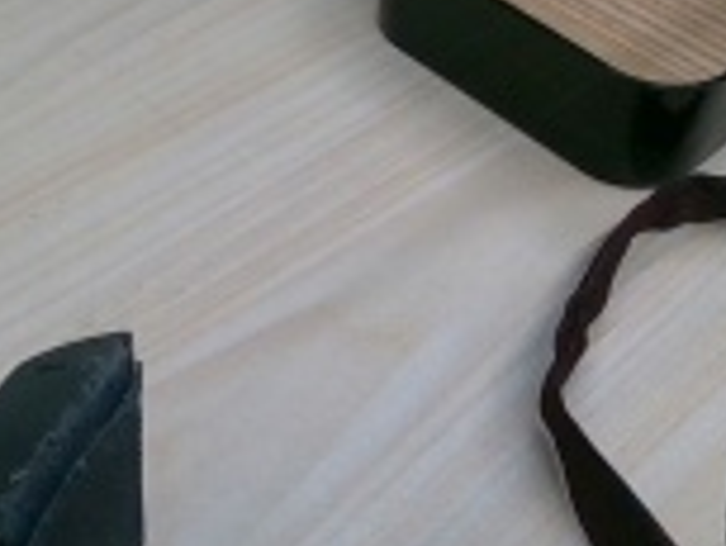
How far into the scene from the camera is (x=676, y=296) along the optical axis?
0.724 ft

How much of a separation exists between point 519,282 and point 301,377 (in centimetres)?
5.2

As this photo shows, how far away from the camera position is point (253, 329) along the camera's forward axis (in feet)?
0.69

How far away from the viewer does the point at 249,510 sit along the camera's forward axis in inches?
7.29

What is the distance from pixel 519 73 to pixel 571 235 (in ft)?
0.13

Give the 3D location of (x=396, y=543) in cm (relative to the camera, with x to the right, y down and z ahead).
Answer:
(0.6, 4.9, 18.2)

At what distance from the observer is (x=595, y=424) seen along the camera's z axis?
7.86 inches

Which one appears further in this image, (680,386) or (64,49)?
(64,49)

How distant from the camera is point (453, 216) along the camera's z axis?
0.766 ft

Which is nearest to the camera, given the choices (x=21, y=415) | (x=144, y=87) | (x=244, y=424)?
(x=21, y=415)

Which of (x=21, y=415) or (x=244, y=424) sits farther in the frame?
(x=244, y=424)

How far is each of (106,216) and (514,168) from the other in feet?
0.31

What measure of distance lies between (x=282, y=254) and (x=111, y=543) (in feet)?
0.45

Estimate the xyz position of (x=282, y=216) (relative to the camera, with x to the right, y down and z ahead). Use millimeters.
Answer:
(-18, -12, 232)

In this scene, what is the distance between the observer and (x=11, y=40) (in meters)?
0.27

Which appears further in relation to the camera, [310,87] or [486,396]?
[310,87]

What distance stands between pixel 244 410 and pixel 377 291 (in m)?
0.04

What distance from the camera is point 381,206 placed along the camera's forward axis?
0.23m

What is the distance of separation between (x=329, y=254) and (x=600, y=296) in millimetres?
58

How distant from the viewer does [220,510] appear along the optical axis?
185 millimetres

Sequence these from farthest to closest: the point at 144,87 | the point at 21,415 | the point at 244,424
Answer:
the point at 144,87, the point at 244,424, the point at 21,415

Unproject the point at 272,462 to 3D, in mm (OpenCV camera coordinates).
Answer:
(-17, 36, 192)

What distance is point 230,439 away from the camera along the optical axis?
0.639 feet
